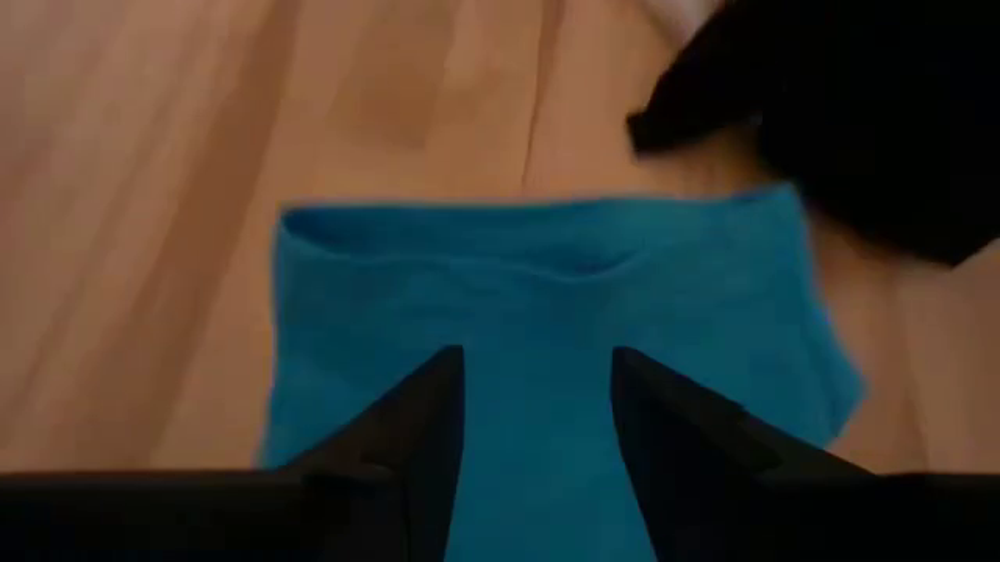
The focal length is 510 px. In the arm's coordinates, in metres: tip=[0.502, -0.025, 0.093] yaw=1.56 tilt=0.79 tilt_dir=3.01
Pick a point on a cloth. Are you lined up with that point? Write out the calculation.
Cloth: at (536, 389)
Going straight down, the gripper lands at: (502, 436)
Gap right in the image ≈ 0.013 m
Gap up in the image ≈ 0.017 m
Image right, in the arm's axes = (cos(yaw), sin(yaw)) = (cos(1.56), sin(1.56)) = (0.011, 1.000)
Image up, in the arm's axes = (-sin(yaw), cos(yaw)) = (-1.000, 0.011)
Move = gap right × image right + gap up × image up = 0.013 × (0.011, 1.000) + 0.017 × (-1.000, 0.011) = (-0.017, 0.013) m
New position = tip + move = (0.502, -0.025) + (-0.017, 0.013) = (0.485, -0.012) m
Distance to move = √((-0.017)² + 0.013²) = 0.021 m
Lined up (within 0.02 m)? 0.021 ≥ 0.02, so no
